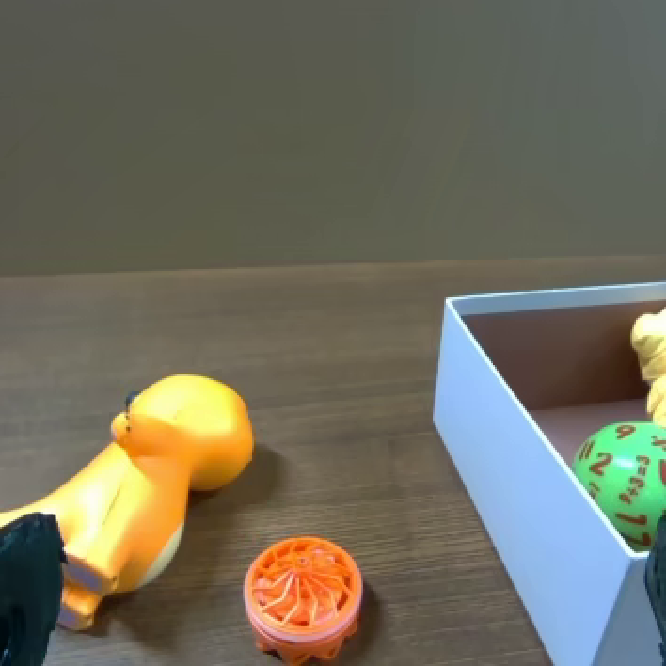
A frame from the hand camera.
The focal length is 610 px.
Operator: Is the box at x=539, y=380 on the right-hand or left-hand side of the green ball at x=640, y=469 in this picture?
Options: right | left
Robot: left
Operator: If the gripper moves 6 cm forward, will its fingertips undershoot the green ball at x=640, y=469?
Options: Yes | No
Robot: Yes
